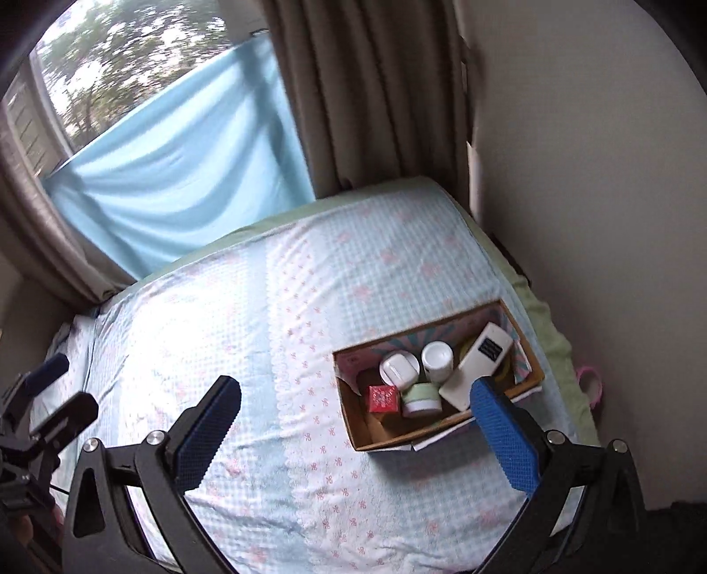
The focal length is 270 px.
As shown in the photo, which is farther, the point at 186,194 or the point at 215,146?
the point at 186,194

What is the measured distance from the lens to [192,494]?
40.7cm

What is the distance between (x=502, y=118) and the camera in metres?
0.55

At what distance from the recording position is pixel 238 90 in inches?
26.14

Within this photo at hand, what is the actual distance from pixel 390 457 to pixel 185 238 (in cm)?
120.9

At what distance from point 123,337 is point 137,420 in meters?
0.37

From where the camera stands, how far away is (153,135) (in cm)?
66.6

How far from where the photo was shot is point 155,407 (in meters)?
0.55

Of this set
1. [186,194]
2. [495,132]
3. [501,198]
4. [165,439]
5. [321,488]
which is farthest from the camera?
[186,194]

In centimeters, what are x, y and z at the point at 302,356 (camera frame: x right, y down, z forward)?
(-11.0, 11.6, 56.7)

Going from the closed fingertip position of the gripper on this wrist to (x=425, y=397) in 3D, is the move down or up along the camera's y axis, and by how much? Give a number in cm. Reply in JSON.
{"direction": "down", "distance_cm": 11.4}

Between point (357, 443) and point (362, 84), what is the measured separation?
89.3cm

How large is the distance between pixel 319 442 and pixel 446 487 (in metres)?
0.25

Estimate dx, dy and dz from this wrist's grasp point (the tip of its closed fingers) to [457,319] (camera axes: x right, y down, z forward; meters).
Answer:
(0.173, -0.006, 0.308)

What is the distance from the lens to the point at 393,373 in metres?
0.43

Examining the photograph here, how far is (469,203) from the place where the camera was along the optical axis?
3.072 feet

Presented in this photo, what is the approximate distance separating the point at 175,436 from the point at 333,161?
908mm

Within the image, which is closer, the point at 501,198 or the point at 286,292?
the point at 286,292

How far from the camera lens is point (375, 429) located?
44.8 centimetres

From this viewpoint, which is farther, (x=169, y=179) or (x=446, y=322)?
(x=169, y=179)

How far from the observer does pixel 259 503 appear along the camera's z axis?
1.294 ft

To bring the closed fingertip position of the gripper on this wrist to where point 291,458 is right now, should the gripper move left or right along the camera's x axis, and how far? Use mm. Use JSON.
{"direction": "left", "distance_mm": 121}

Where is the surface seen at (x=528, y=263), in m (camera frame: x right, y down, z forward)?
(0.544, -0.121, 0.717)

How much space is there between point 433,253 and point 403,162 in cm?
44.6

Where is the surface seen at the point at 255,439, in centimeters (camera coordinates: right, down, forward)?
(-20.2, 28.2, 47.9)

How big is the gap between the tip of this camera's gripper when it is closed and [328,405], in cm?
40.7

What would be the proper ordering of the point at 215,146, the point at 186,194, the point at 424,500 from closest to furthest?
the point at 424,500, the point at 215,146, the point at 186,194
